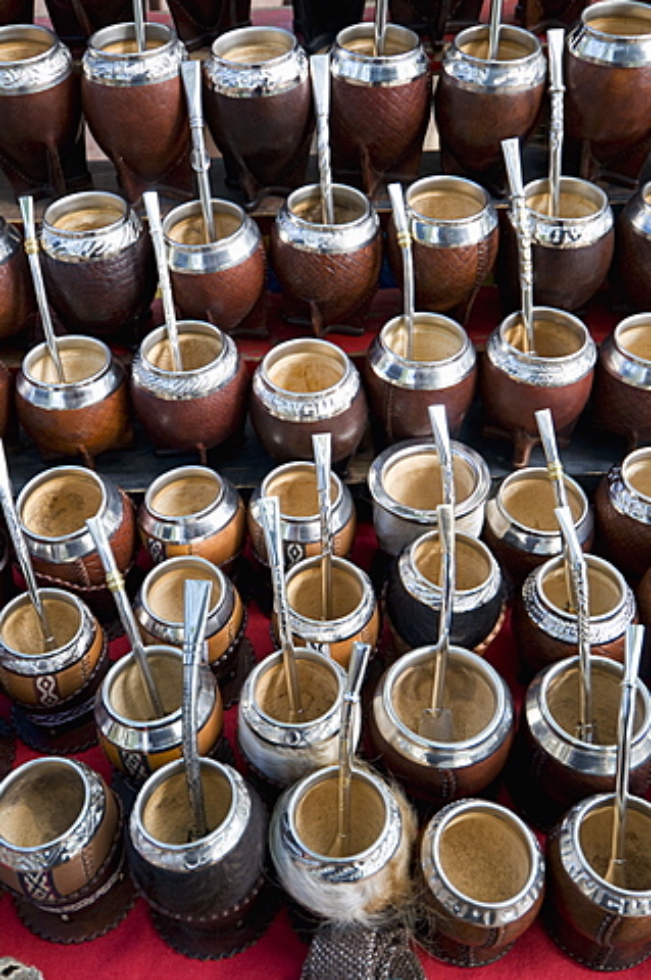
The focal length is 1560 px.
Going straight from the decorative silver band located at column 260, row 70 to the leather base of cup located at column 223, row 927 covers 629 millimeters.
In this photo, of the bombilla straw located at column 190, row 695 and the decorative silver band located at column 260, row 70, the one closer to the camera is the bombilla straw.
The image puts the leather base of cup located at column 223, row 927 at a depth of 959 millimeters.
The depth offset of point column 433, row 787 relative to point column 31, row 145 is -275 millimeters.
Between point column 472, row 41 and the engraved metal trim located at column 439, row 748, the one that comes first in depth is the engraved metal trim located at column 439, row 748.
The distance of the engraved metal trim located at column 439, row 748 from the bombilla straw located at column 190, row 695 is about 159 millimeters.
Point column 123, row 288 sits 1193 millimeters from the camera.
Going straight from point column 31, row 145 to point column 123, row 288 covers 146 millimeters.
